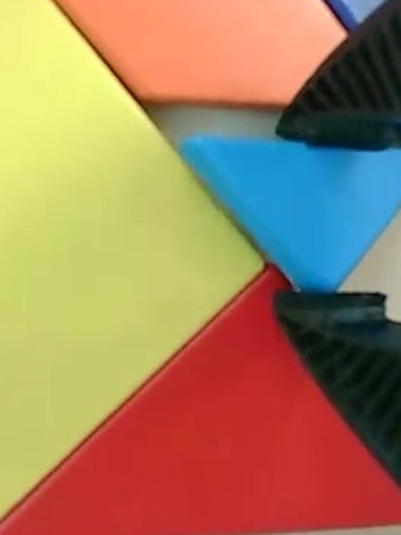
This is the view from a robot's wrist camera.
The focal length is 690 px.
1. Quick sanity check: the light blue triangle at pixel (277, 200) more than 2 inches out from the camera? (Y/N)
Y
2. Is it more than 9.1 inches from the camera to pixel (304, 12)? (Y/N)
N
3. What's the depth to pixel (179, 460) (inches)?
about 4.9 inches
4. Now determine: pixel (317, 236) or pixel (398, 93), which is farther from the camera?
pixel (317, 236)
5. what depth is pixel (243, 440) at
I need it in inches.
about 5.0 inches
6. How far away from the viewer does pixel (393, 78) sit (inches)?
about 3.7 inches
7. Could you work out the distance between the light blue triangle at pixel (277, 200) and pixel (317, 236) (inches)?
about 0.4 inches
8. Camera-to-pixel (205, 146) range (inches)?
about 4.4 inches
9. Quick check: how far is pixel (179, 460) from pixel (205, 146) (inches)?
about 2.2 inches
